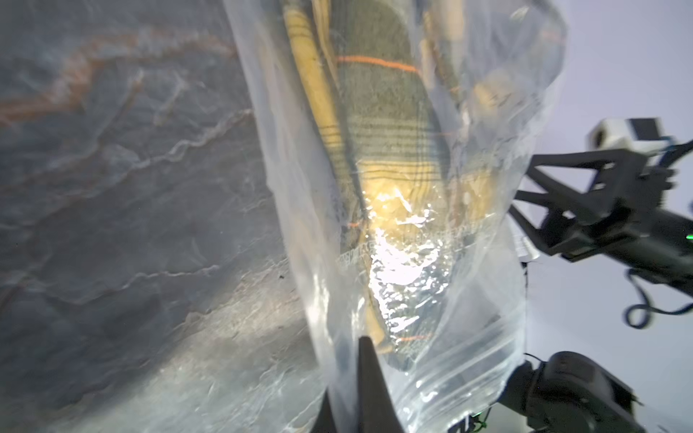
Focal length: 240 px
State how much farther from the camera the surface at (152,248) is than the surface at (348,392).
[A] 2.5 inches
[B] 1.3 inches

[B]

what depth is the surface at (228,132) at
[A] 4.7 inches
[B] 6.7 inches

[A]

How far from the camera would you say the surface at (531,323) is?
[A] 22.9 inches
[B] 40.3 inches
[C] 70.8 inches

[A]

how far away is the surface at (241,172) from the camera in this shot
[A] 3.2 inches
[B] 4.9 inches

[B]

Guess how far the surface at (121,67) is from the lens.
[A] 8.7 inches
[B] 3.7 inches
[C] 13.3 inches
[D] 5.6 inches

[B]

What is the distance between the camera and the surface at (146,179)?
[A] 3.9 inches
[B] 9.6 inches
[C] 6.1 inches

[A]

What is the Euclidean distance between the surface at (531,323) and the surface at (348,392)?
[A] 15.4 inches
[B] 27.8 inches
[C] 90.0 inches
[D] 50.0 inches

[B]

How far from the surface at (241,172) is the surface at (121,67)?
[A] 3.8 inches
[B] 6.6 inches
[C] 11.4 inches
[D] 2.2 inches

[D]

